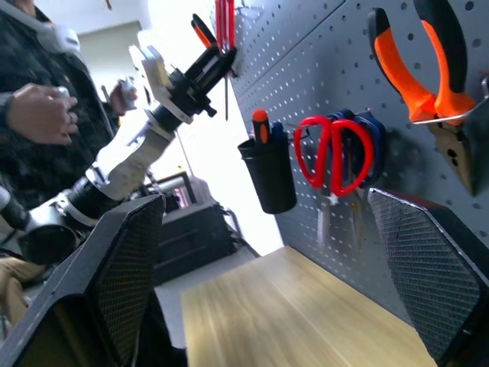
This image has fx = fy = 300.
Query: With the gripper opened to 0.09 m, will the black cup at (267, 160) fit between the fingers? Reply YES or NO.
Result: YES.
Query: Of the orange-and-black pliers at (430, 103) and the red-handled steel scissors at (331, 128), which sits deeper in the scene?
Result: red-handled steel scissors
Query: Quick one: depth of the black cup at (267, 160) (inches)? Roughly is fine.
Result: 17
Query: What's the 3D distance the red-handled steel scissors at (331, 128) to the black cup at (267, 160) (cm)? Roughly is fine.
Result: 15
